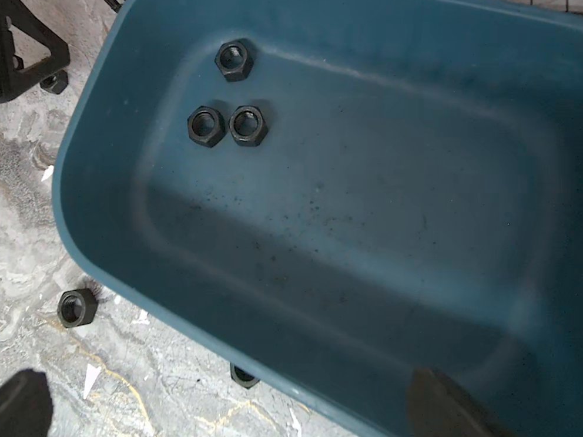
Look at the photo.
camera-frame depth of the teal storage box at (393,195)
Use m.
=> 0.227
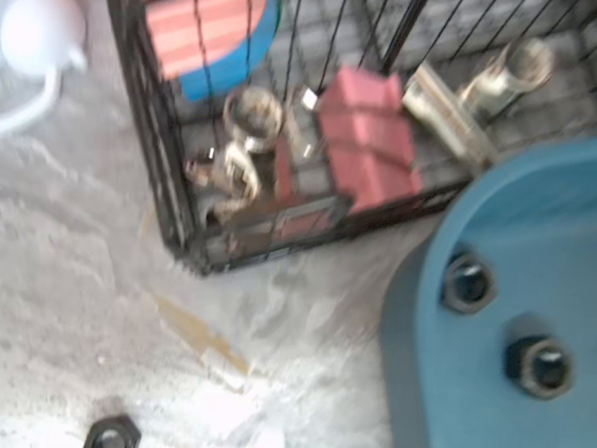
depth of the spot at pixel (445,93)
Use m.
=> 0.180
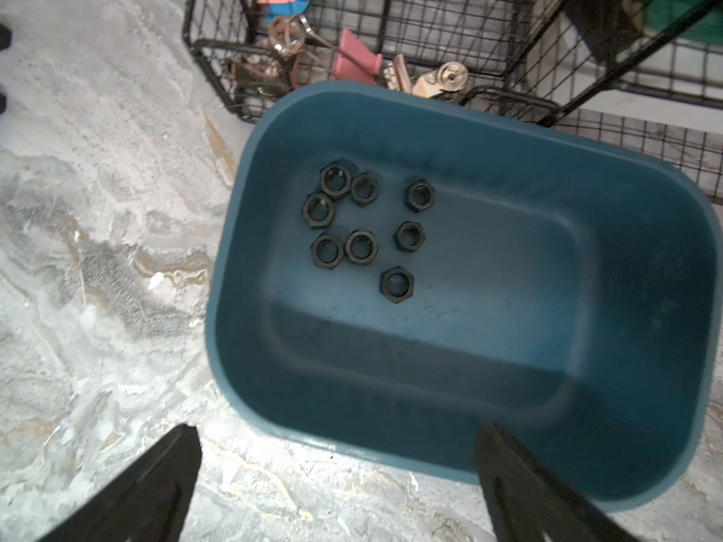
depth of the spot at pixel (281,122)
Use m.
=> 0.150
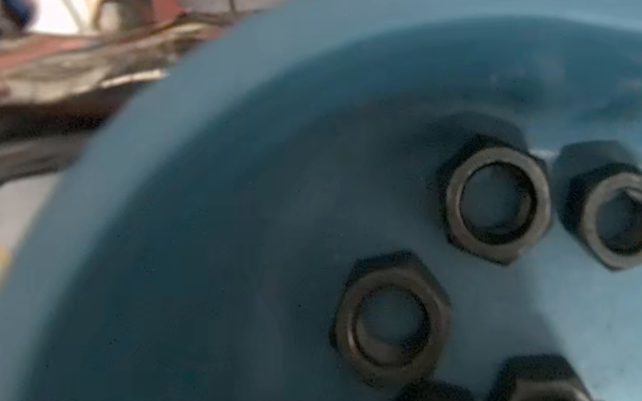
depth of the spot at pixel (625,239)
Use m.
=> 0.095
